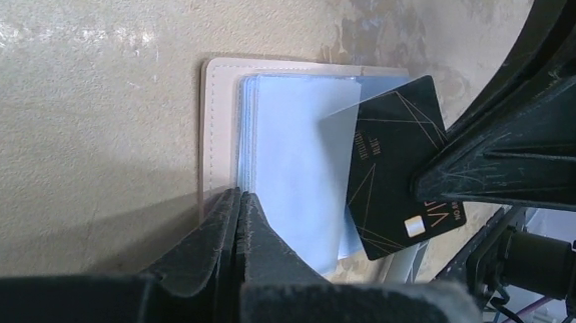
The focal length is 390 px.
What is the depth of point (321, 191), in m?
0.178
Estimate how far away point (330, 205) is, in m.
0.183
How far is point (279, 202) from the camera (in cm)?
16.5
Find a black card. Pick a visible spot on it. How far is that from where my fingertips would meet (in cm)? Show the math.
Where the fingertips would meet: at (240, 199), depth ≈ 14.8 cm
Black card: at (399, 126), depth ≈ 18.1 cm
Ahead = object depth − fingertip depth = 18.1 − 14.8 = 3.3 cm
Right of the fingertips ≈ 7.2 cm
Down from the fingertips ≈ -2.8 cm
Total distance = √(ahead² + right² + down²) = √(3.3² + 7.2² + (-2.8)²) = 8.4 cm
